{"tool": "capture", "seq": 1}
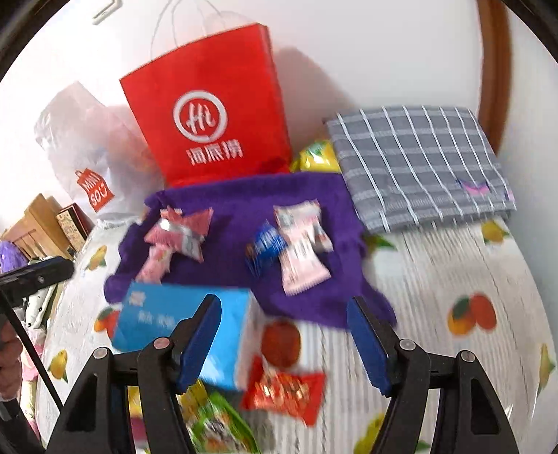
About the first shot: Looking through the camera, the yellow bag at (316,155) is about 13.8 inches away.
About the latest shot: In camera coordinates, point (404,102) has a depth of 13.9 inches.
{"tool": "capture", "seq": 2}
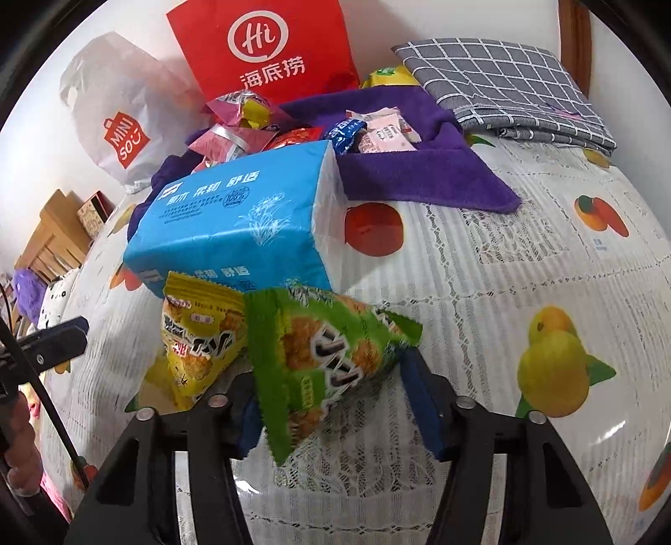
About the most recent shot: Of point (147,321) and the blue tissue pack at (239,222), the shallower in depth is the blue tissue pack at (239,222).
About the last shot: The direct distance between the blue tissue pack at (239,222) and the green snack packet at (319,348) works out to 3.0 inches.
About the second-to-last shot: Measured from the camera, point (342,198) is 11.5 inches away.
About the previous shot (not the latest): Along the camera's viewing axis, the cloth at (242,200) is 14.5 inches out.
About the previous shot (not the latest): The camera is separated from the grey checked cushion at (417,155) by 12.1 inches.
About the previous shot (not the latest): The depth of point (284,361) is 7.6 inches.
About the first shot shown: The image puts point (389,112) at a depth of 13.0 inches.
